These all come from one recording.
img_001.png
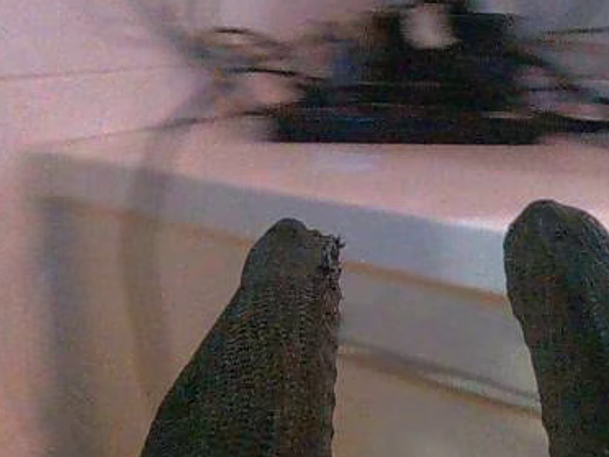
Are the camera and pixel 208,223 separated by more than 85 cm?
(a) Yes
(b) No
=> (b)
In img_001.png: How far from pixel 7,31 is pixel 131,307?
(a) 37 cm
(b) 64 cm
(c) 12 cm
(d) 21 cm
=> (d)
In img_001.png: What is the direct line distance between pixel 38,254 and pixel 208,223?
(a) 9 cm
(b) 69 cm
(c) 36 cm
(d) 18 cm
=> (d)
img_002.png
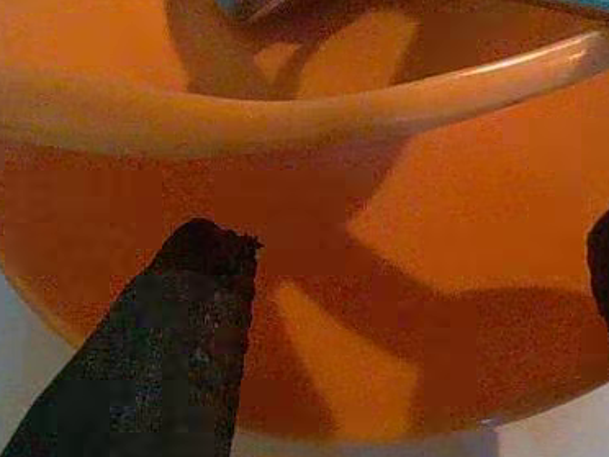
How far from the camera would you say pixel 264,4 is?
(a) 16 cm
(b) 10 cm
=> (a)
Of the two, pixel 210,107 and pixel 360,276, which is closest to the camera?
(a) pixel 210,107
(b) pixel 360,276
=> (a)
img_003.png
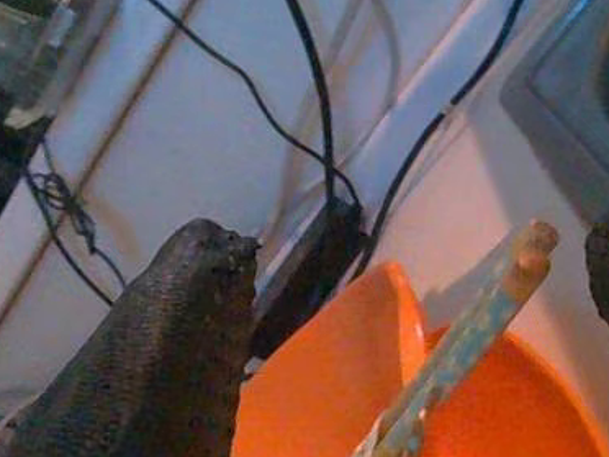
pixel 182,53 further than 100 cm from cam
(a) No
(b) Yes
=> (a)
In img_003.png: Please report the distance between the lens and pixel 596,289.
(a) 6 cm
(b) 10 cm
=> (b)
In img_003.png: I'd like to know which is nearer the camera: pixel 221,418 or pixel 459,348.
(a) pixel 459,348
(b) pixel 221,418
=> (b)
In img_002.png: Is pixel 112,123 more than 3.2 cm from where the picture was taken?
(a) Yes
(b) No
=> (a)
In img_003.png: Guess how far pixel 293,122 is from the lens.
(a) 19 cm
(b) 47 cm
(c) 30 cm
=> (b)
